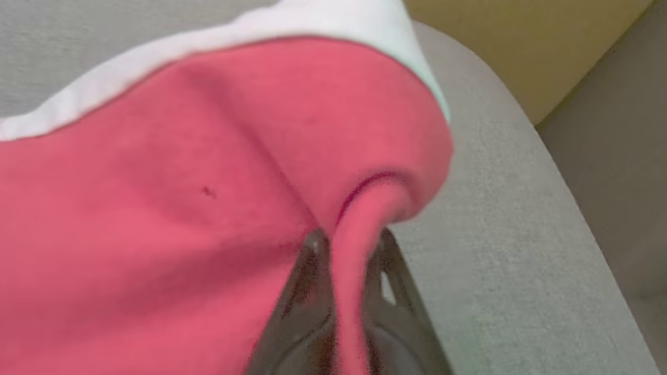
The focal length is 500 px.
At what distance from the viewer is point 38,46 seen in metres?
0.229

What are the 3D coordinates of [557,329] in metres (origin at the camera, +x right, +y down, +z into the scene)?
(0.102, 0.065, 0.223)

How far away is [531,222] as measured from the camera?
0.865 ft

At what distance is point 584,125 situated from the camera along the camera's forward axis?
571 mm

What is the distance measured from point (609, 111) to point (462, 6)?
0.240 metres

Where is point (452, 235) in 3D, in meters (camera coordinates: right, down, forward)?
(0.056, 0.023, 0.233)

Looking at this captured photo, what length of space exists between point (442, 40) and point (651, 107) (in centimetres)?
28.1

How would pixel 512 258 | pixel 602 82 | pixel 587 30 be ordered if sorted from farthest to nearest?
pixel 602 82, pixel 587 30, pixel 512 258

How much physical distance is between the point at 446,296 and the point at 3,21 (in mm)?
238

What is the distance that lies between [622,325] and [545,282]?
0.046 metres

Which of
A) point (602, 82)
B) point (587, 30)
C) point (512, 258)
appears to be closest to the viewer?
point (512, 258)

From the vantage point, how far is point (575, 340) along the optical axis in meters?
0.223

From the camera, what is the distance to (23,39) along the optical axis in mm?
229

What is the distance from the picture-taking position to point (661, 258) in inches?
21.71

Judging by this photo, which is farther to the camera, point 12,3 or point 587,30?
point 587,30

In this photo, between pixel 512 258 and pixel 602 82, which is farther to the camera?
pixel 602 82

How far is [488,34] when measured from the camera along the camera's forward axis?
445mm

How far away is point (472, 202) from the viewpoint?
0.255 m

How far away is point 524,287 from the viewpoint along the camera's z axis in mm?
232

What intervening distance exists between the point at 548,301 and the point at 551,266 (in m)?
0.023

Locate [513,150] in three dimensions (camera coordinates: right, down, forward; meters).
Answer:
(0.109, -0.022, 0.300)

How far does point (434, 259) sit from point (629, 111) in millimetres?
416
